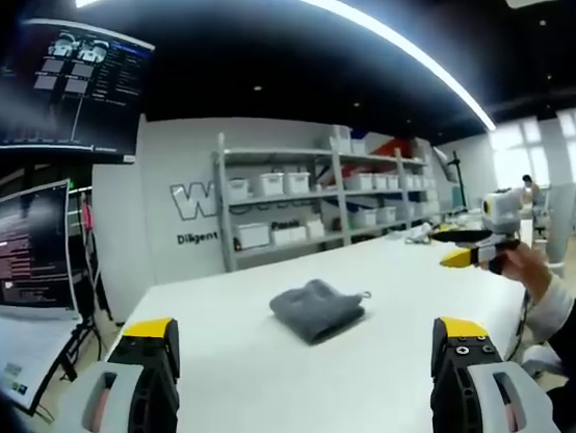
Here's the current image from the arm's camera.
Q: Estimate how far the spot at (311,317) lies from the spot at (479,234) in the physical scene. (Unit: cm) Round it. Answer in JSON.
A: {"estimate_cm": 37}
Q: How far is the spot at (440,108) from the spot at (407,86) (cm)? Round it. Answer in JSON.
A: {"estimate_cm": 127}
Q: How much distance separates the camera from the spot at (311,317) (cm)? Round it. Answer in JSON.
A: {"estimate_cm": 41}
